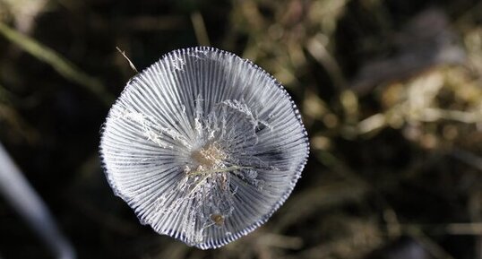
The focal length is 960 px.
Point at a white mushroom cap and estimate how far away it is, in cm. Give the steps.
Position in the image: (204, 145)
Endpoints: (102, 140), (308, 151)
Span in pixels = sqrt((308 - 102)^2 + (151 - 140)^2) = 206 px
Actual span ≈ 3.4 cm
Depth = focal length * actual span / span in pixels = 960 * 3.4 / 206 = 15.8 cm
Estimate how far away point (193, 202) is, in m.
0.16
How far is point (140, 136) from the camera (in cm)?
15.8
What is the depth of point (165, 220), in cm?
16.0
